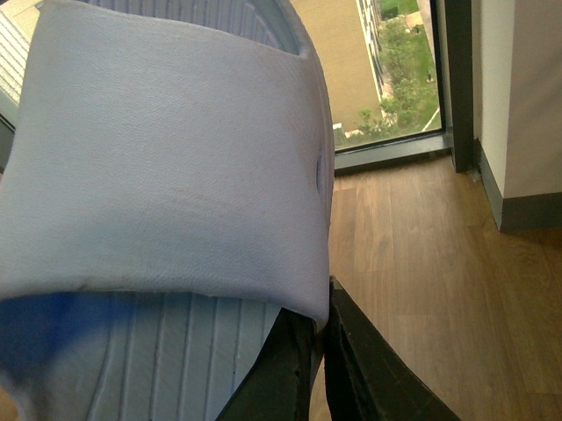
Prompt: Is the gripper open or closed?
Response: Closed or nearly closed

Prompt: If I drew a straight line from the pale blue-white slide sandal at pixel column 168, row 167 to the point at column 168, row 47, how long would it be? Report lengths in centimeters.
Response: 2.8 cm

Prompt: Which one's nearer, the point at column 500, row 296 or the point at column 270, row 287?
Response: the point at column 270, row 287

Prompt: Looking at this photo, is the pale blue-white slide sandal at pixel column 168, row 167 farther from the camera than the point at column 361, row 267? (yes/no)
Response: no

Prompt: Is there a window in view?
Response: Yes, there is a window in view.

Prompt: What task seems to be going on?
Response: The gripper seems to be picking up or moving footwear.

